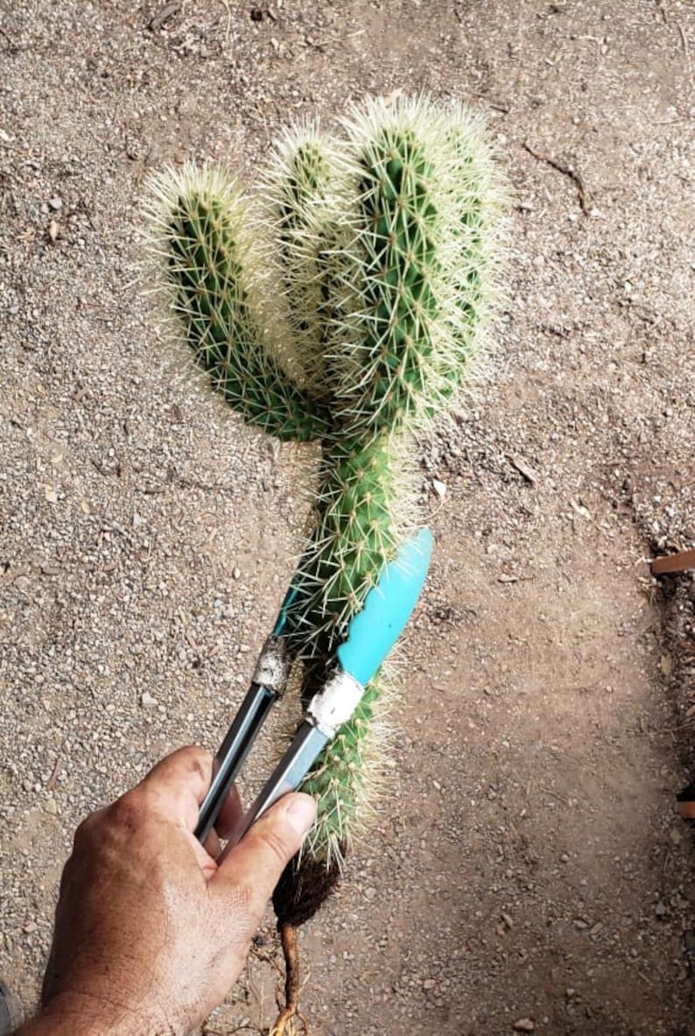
Input: How long would the cactus segment @ (344, 358) be if I held it up to a ruler, in inches? Answer in JSON.
Output: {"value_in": 14}
Input: Longest side of the turquoise plastic grip @ (385, 609) — how long, in inches? Answer in JSON.
Output: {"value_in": 3}
Input: How much distance separates the camera from the turquoise plastic grip @ (385, 609), in inches? Answer in JSON.
Output: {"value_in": 25}
